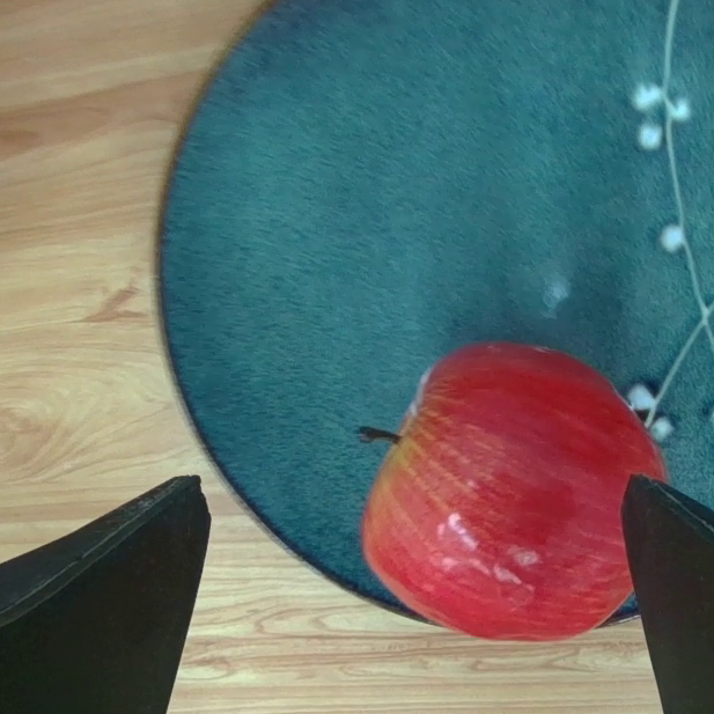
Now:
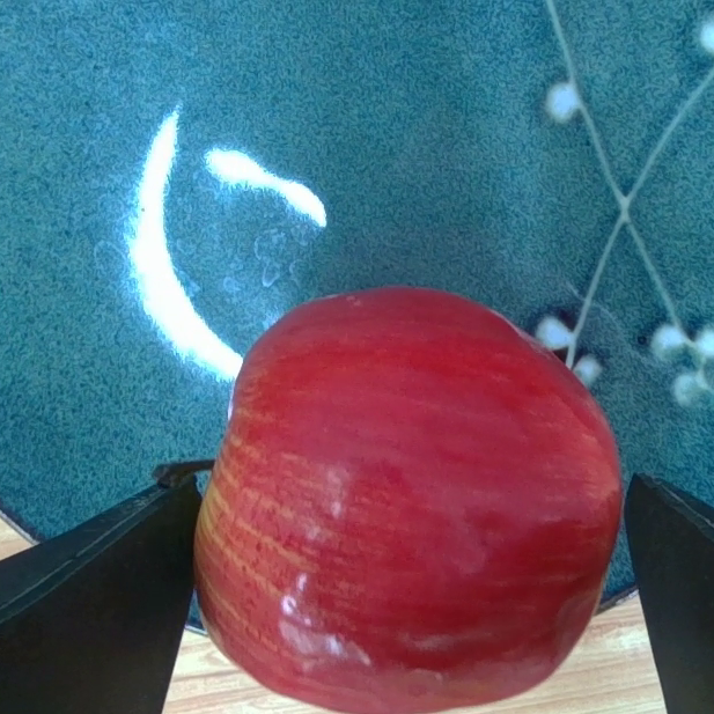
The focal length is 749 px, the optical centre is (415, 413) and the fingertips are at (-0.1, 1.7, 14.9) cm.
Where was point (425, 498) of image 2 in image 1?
[553, 470]
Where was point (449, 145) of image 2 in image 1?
[589, 254]
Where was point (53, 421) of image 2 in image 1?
[263, 403]
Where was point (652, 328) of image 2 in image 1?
[713, 403]
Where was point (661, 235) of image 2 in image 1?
out of view
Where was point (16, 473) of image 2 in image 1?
[230, 436]
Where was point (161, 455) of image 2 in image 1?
[333, 443]
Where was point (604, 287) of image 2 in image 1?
[683, 369]
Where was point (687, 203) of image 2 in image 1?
out of view
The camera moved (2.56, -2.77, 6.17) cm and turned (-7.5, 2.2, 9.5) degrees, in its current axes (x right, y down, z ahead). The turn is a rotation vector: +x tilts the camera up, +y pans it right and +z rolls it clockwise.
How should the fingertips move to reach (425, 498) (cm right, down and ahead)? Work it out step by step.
Match in image 1: (553, 470)
Lens distortion: small
Corrected for the turn = (553, 470) rotated by (7.5, -2.2, -9.5) degrees = (523, 351)
Parallax in y = 351 - 498 = -147 px
Pixels from centre = 351 - 413 = -62 px
Depth = (focal length · move down - pixels from centre · move ahead) / parallax = (749 · (-2.77) - (-62) · 6.17) / (-147) = (-2074.73 - (-382.54)) / (-147) = -1692.19 / (-147) = 11.5 cm
Right of the camera = (x - centre x) · depth / focal length = (425 - 415) · 11.5 / 749 = 0.2 cm
Down from the camera = (y - centre y) · depth / focal length = (498 - 413) · 11.5 / 749 = 1.3 cm
Offset = (right, down, depth) - fingertips = (0.2, 1.3, 11.5) - (-0.1, 1.7, 14.9) = (0.3, -0.4, -3.4) cm
If I closed now, would that point be between the fingertips? no
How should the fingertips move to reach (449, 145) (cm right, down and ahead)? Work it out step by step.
Match in image 1: (589, 254)
Lens distortion: small
Corrected for the turn = (589, 254) rotated by (7.5, -2.2, -9.5) degrees = (528, 125)
Parallax in x = 528 - 449 = 79 px
Pixels from centre = 528 - 415 = 113 px
Depth = (focal length · move right - pixels from centre · move ahead) / parallax = (749 · 2.56 - 113 · 6.17) / 79 = (1917.44 - 697.21) / 79 = 1220.23 / 79 = 15.4 cm
Right of the camera = (x - centre x) · depth / focal length = (449 - 415) · 15.4 / 749 = 0.7 cm
Down from the camera = (y - centre y) · depth / focal length = (145 - 413) · 15.4 / 749 = -5.5 cm
Offset = (right, down, depth) - fingertips = (0.7, -5.5, 15.4) - (-0.1, 1.7, 14.9) = (0.8, -7.2, 0.5) cm
If I closed now, would that point be between the fingertips? no
